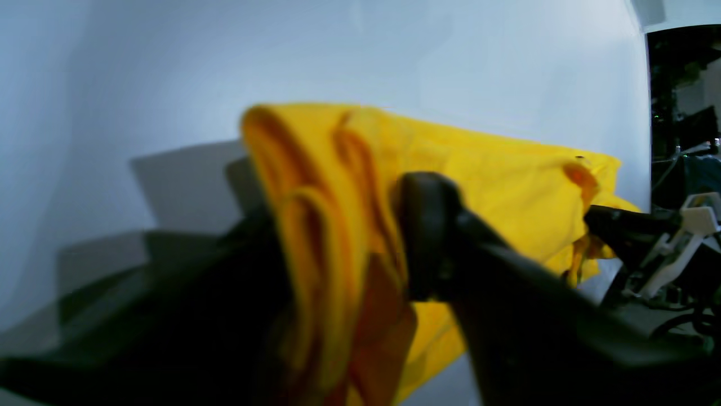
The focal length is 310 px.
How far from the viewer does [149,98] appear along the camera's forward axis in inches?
3.46

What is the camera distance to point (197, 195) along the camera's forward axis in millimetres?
96
